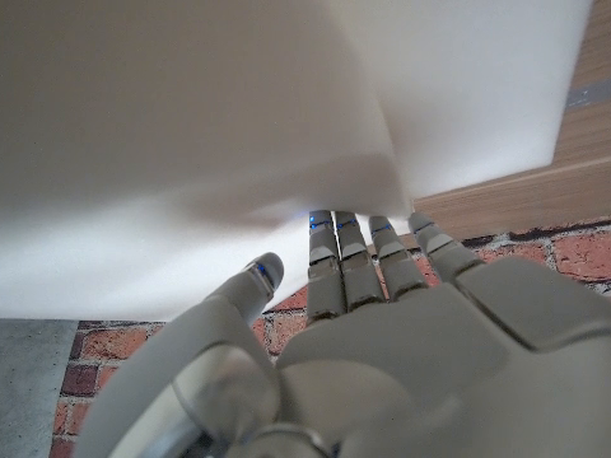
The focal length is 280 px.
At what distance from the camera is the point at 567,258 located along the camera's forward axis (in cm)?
35.3

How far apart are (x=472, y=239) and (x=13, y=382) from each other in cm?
100.8

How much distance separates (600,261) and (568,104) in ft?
0.96

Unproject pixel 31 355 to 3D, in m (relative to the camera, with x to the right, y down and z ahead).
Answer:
(-0.658, 0.282, 0.722)

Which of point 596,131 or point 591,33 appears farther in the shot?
point 596,131

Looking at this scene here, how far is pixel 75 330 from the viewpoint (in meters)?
0.74

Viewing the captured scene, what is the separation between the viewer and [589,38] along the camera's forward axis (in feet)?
0.43

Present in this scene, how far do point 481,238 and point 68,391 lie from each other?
0.92 meters

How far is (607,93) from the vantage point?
161mm

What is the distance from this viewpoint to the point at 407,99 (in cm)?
12.1

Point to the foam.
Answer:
(177, 115)

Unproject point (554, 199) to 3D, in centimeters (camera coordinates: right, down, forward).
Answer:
(27.1, -3.0, 29.1)

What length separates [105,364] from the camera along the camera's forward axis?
2.169 ft

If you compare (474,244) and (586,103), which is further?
(474,244)

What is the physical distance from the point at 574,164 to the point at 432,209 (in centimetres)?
12.2

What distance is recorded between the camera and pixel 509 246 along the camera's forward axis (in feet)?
1.27

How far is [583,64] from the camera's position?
0.473ft

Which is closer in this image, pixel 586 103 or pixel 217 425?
pixel 217 425
